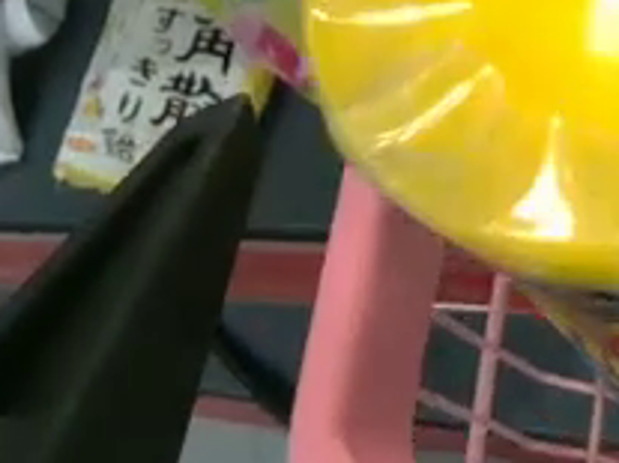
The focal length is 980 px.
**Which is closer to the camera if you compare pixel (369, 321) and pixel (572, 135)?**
pixel (572, 135)

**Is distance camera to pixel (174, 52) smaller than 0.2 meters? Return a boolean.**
false

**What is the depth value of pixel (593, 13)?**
0.080 meters

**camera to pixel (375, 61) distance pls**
0.092 meters

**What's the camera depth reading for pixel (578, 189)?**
0.080 meters

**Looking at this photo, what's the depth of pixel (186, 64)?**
0.546 meters

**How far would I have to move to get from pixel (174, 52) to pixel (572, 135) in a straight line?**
0.490 meters

